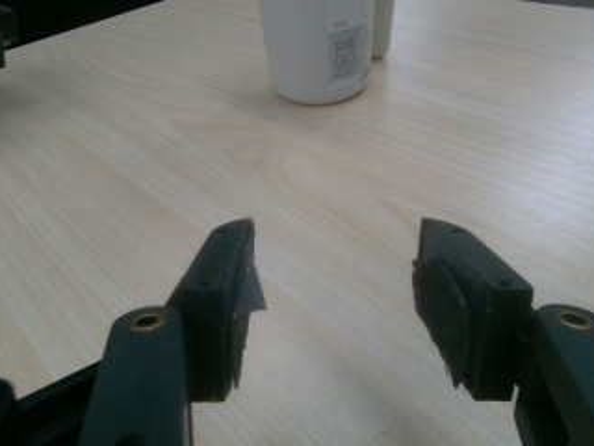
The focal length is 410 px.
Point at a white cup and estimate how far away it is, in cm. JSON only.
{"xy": [316, 30], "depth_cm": 23.1}
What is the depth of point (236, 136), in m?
0.250
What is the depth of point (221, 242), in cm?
8.9
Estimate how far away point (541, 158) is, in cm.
21.1
